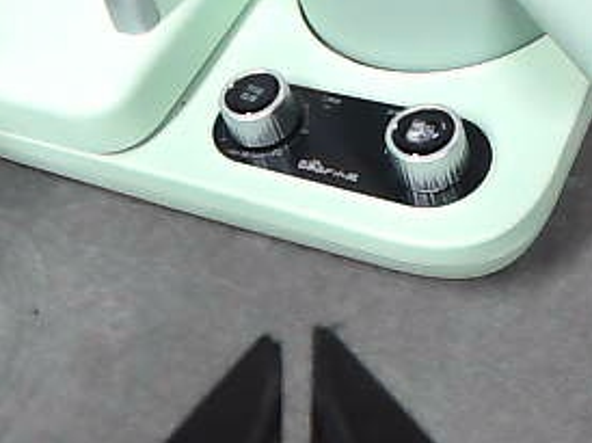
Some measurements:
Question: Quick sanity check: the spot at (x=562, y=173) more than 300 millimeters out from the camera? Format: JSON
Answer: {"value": true}

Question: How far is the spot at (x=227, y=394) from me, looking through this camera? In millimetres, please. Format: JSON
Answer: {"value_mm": 105}

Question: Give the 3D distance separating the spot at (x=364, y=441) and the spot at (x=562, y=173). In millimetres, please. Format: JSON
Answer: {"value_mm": 335}

